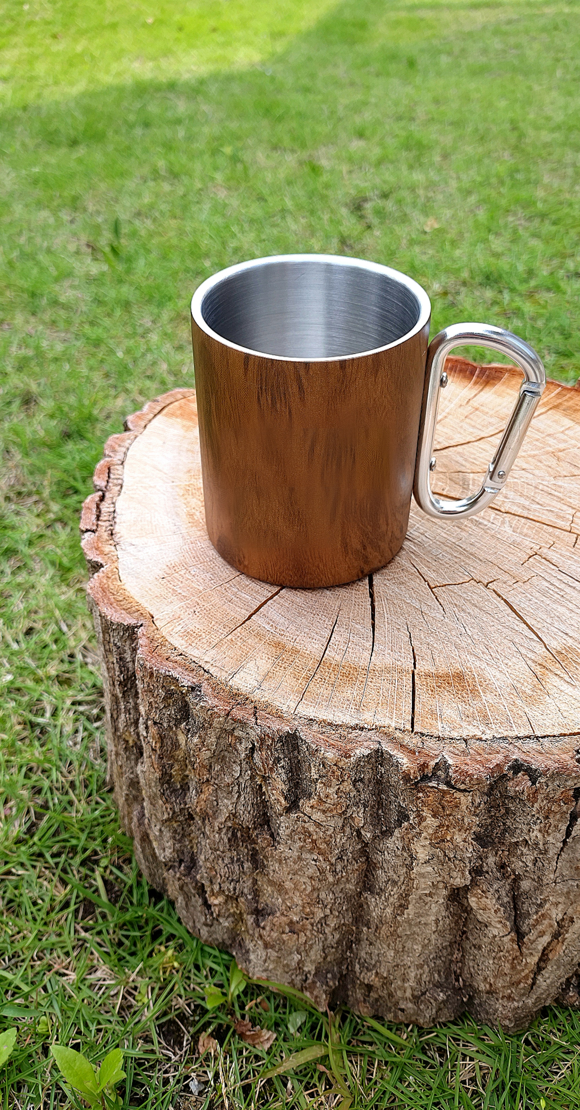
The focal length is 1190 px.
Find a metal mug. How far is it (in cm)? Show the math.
Position in the image: (328, 414)
Endpoints: (311, 584), (345, 258)
Apparent span = √((345 − 311)² + (584 − 258)²) = 328 px
True span ≈ 10.3 cm
Distance from the camera = focal length × true span / apparent span = 1190 × 10.3 / 328 = 37.4 cm
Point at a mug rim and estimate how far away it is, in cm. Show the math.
Position in the image: (307, 259)
Endpoints: (191, 301), (429, 301)
Apparent span = 429 − 191 = 238 px
True span ≈ 7.7 cm
Distance from the camera = focal length × true span / apparent span = 1190 × 7.7 / 238 = 38.5 cm
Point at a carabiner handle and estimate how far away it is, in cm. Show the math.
Position in the image: (509, 431)
Endpoints: (449, 517), (498, 329)
Apparent span = √((498 − 449)² + (517 − 329)²) = 194 px
True span ≈ 6.2 cm
Distance from the camera = focal length × true span / apparent span = 1190 × 6.2 / 194 = 38.0 cm
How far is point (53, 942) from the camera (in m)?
0.448
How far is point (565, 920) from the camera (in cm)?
38.7
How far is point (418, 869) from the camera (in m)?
0.374
